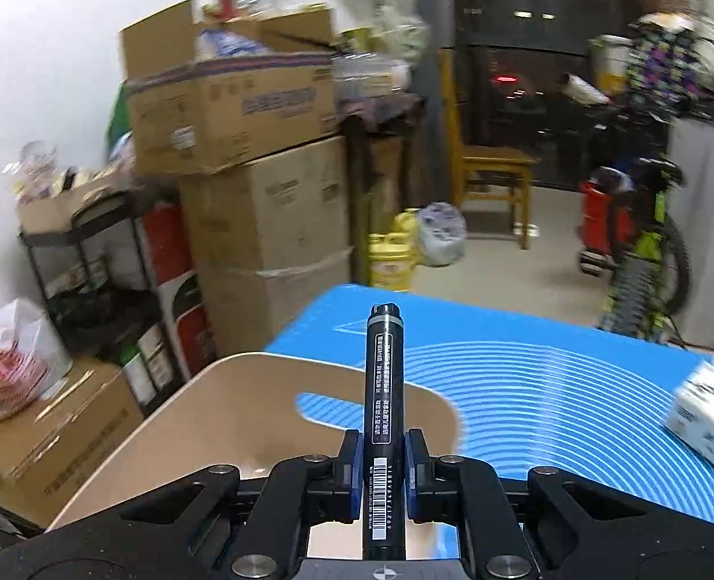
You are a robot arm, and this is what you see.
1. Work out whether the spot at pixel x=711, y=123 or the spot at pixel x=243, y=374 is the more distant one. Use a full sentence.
Comparing the spot at pixel x=711, y=123 with the spot at pixel x=243, y=374, the object at greater depth is the spot at pixel x=711, y=123.
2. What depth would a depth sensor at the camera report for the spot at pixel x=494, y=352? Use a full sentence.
Measured from the camera, the spot at pixel x=494, y=352 is 0.516 m away.
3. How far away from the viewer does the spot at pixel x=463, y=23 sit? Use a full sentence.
The distance between the lens and the spot at pixel x=463, y=23 is 2.438 m.
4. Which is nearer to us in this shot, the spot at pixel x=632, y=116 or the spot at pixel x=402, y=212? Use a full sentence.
The nearer to the camera, of the spot at pixel x=632, y=116 and the spot at pixel x=402, y=212, is the spot at pixel x=632, y=116.
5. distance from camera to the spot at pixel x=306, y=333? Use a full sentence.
Seen from the camera, the spot at pixel x=306, y=333 lies at a depth of 0.585 m.
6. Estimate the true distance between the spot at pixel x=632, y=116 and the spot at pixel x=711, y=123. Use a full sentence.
The straight-line distance between the spot at pixel x=632, y=116 and the spot at pixel x=711, y=123 is 0.381 m.
